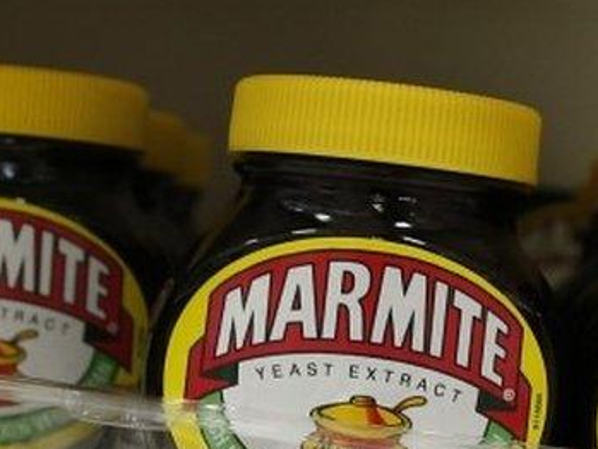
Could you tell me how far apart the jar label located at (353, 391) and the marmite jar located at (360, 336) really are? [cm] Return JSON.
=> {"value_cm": 1.0}
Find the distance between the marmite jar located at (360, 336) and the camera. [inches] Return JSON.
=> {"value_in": 20.3}
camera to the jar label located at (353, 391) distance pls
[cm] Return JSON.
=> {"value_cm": 51.8}
